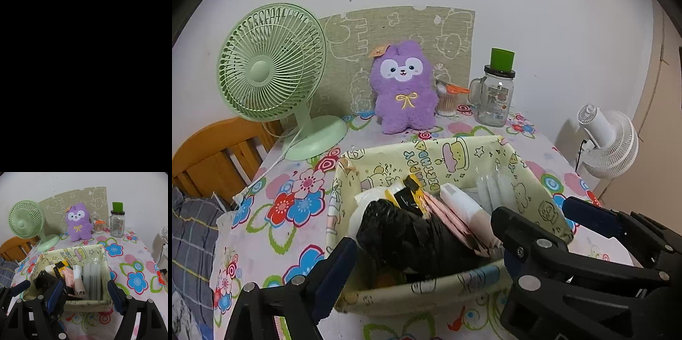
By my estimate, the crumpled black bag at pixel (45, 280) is 16 cm from the camera.
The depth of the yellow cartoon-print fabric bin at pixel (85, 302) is 11 cm.
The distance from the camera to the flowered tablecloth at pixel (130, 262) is 26 cm.
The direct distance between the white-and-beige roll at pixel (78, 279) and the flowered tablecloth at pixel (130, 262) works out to 21 cm.
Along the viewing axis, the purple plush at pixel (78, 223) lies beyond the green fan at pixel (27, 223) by 11 cm.
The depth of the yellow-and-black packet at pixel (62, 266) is 21 cm.
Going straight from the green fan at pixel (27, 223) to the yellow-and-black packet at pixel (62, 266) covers 27 cm.
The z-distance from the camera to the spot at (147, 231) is 46 cm.
